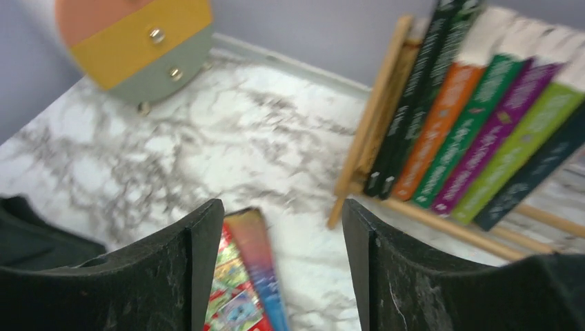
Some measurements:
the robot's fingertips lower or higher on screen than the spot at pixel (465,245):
higher
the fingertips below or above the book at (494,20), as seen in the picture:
below
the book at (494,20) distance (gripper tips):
11.5 in
